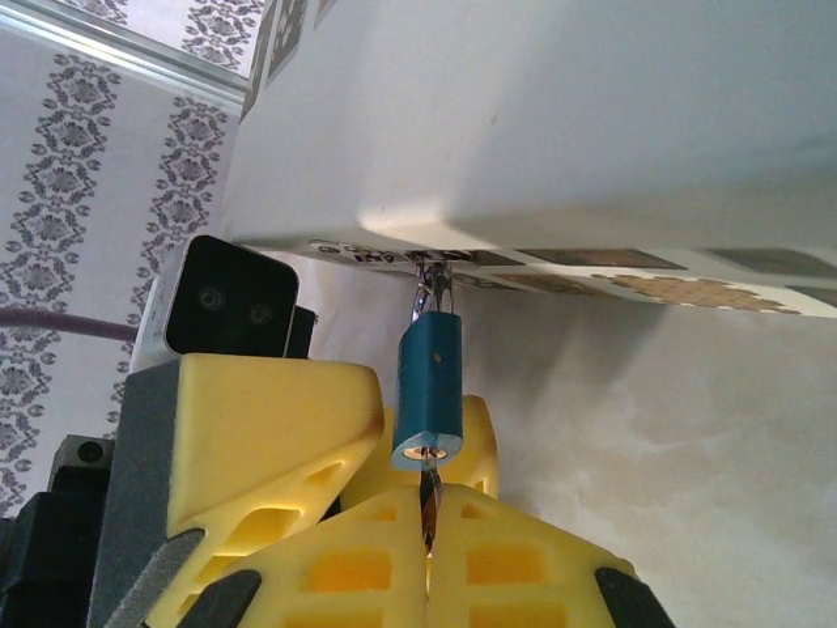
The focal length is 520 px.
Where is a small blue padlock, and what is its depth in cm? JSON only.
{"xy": [428, 415], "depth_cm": 8.7}
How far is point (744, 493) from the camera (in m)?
0.100
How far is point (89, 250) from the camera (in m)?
0.616
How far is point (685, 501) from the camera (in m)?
0.110
